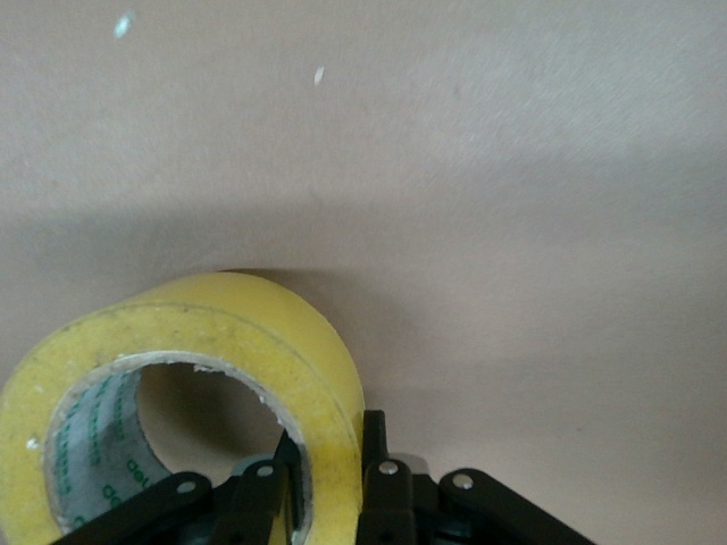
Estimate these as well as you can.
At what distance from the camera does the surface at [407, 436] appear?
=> 17.8 cm
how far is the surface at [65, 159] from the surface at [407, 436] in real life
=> 16.6 cm
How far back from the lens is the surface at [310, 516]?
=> 12.4 cm
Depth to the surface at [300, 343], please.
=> 12.3 cm
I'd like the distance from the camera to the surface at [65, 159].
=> 15.6 cm
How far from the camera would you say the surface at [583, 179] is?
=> 15.6 cm
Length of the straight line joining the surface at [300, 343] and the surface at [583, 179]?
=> 11.4 cm
